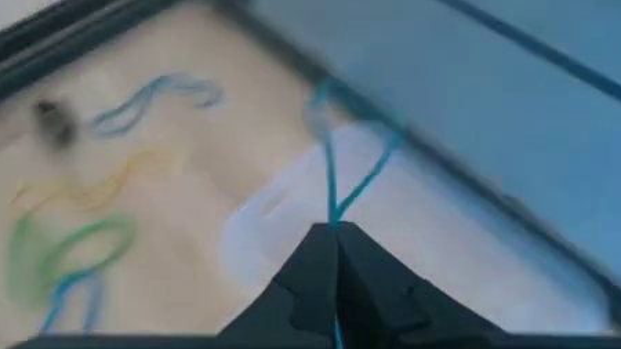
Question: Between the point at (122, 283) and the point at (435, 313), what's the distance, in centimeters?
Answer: 32.2

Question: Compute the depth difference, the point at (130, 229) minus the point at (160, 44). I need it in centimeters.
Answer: -11.7

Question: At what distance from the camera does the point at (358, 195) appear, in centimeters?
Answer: 38.5

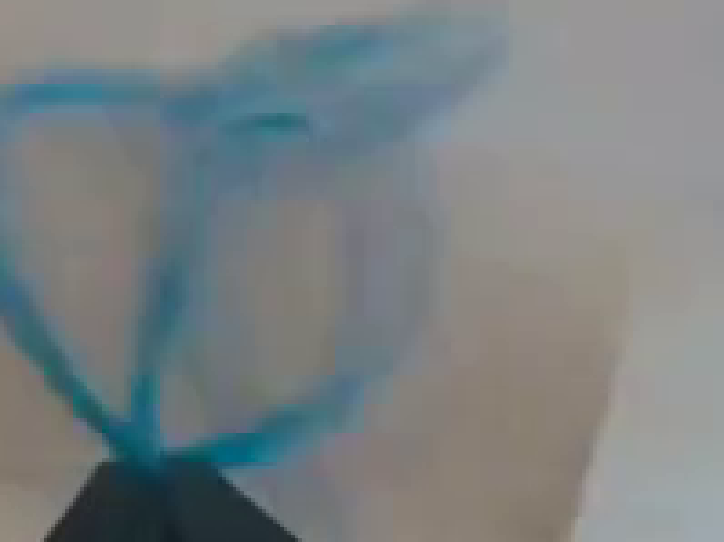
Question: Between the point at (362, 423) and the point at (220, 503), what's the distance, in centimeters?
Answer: 4.8

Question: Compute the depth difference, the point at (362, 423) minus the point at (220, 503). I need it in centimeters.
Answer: 4.7

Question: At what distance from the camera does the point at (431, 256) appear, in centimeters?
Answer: 14.0

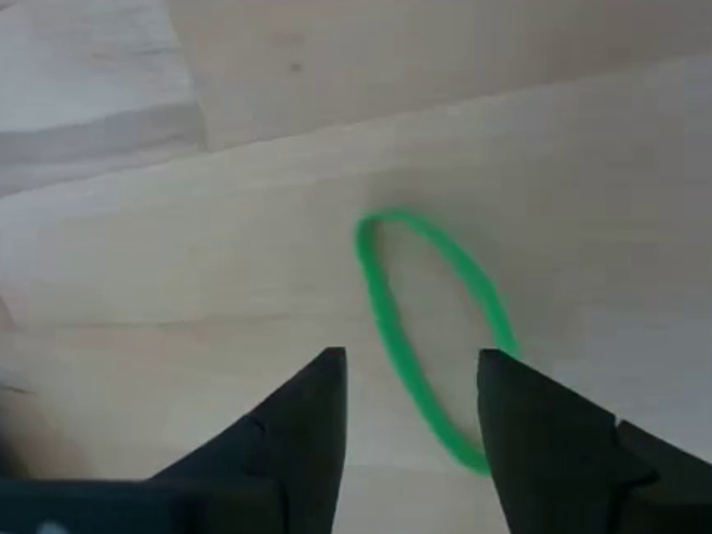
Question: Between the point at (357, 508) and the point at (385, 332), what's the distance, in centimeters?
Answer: 6.4

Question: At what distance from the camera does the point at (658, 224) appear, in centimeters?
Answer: 10.7

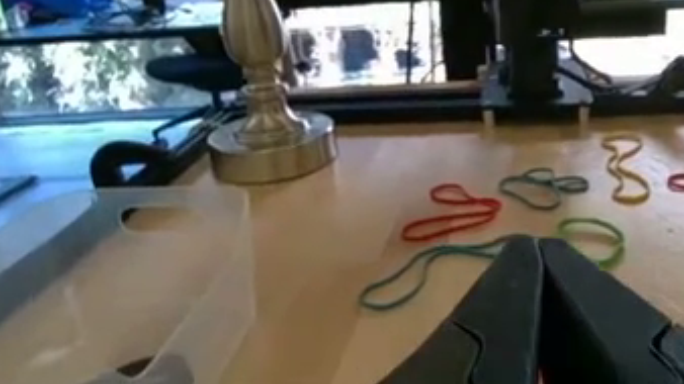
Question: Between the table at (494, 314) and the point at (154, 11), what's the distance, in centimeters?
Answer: 238.0

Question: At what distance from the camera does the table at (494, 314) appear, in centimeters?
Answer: 7.5

